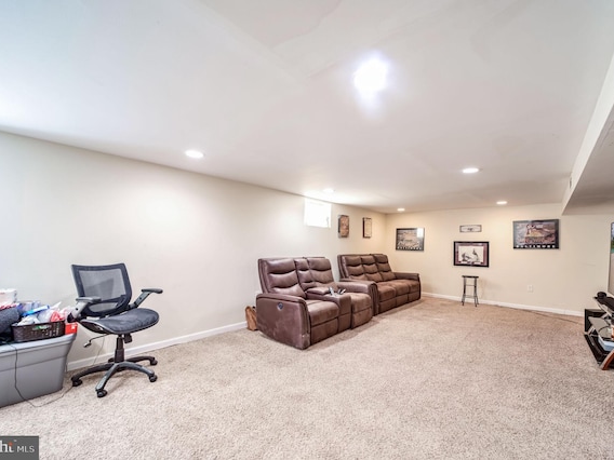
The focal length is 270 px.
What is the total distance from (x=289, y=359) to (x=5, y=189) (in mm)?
2964

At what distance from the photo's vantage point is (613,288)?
129 inches

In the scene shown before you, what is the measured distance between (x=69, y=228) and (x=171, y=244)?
948mm

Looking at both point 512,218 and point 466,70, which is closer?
point 466,70

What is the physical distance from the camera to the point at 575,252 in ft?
16.2

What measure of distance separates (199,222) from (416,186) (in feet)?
10.3

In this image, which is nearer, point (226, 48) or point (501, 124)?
point (226, 48)

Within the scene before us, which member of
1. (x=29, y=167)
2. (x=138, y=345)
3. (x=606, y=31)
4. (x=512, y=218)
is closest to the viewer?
(x=606, y=31)

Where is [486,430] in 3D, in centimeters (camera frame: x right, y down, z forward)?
(117, 131, 177)

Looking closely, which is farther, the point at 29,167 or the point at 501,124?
the point at 29,167

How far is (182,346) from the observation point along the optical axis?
324 centimetres

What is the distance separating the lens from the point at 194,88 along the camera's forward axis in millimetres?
1639

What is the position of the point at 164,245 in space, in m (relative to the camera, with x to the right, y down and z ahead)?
(-1.68, 0.19, 3.28)

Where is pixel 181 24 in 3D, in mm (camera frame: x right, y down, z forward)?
(-526, -862, 1156)

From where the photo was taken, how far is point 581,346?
130 inches

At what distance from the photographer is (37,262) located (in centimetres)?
249

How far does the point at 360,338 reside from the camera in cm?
356

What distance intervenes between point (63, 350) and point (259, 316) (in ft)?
6.52

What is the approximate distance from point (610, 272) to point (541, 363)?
1.81m

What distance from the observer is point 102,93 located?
1717 mm

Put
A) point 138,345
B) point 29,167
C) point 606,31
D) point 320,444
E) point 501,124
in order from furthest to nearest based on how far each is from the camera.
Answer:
1. point 138,345
2. point 29,167
3. point 501,124
4. point 320,444
5. point 606,31

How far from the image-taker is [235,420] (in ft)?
6.12

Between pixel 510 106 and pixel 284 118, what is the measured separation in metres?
1.49
